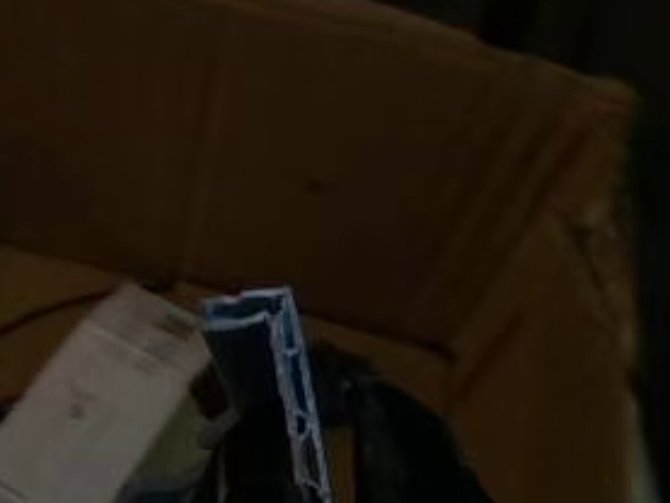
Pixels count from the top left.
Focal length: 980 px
Give me the range from the camera to the thin pale blue plastic strip at (250, 356). In centimeters, please.
Maybe 9.7cm.
Give me the range from the camera to the surface at (206, 110). In centimeters, please.
Maybe 34.1cm.
Give me the range from the camera to the surface at (158, 337). In centimeters, please.
Maybe 38.7cm.
